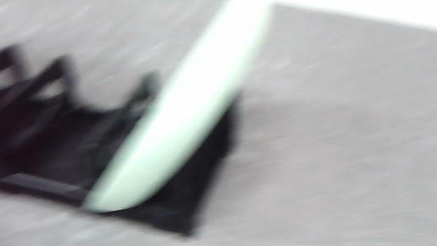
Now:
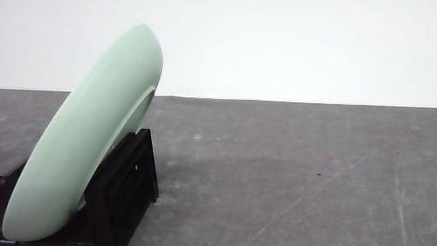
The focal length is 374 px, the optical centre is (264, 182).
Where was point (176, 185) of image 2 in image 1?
[254, 135]
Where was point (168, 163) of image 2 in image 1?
[248, 101]
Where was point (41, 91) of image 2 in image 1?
out of view
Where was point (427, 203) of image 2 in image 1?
out of view
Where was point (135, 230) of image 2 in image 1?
[213, 189]
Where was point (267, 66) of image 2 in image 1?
out of view
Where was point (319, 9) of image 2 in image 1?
out of view
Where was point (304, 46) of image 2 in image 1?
out of view
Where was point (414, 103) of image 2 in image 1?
out of view
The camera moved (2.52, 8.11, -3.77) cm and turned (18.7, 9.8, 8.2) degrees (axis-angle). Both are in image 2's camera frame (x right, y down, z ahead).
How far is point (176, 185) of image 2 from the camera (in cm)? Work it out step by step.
In image 1: (254, 135)
Lens distortion: small
Corrected for the turn = (254, 135) rotated by (-18.7, -9.8, -8.2) degrees = (190, 265)
Shift in y = 265 - 185 = 80 px
Pixels from centre = 265 - 182 = 83 px
Depth = (focal length * move down - pixels from centre * move ahead) / shift = (374 * 8.11 - 83 * (-3.77)) / 80 = (3033.14 - (-312.91)) / 80 = 3346.05 / 80 = 41.8 cm
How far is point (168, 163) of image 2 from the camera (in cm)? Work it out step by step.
In image 1: (248, 101)
Lens distortion: small
Corrected for the turn = (248, 101) rotated by (-18.7, -9.8, -8.2) degrees = (180, 232)
Shift in y = 232 - 163 = 69 px
Pixels from centre = 232 - 182 = 50 px
Depth = (focal length * move down - pixels from centre * move ahead) / shift = (374 * 8.11 - 50 * (-3.77)) / 69 = (3033.14 - (-188.5)) / 69 = 3221.64 / 69 = 46.7 cm
